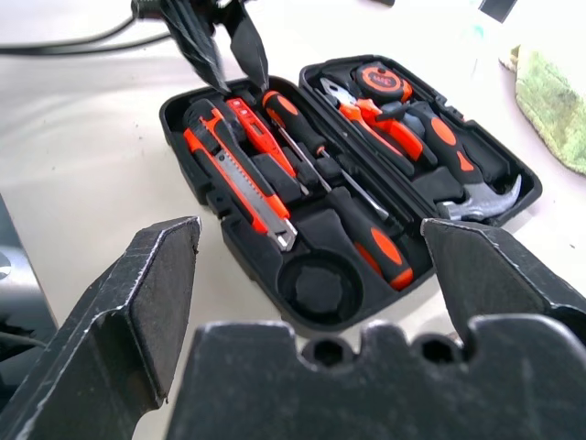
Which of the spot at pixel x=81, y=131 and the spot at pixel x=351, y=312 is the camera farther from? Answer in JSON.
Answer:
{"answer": "spot at pixel x=81, y=131"}
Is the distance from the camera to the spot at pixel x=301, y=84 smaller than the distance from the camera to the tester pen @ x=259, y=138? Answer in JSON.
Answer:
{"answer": false}
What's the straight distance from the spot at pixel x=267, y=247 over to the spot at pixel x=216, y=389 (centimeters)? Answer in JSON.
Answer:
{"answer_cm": 20.1}
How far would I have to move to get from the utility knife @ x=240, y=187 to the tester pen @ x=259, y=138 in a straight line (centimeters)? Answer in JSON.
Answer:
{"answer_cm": 5.8}
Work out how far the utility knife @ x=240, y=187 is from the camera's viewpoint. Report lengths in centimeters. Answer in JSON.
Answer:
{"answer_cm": 27.4}
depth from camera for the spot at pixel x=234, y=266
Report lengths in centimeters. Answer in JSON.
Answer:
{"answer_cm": 24.9}
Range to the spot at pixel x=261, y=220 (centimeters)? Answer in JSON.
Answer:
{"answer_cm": 25.8}
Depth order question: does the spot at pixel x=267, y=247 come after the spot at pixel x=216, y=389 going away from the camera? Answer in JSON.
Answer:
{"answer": true}
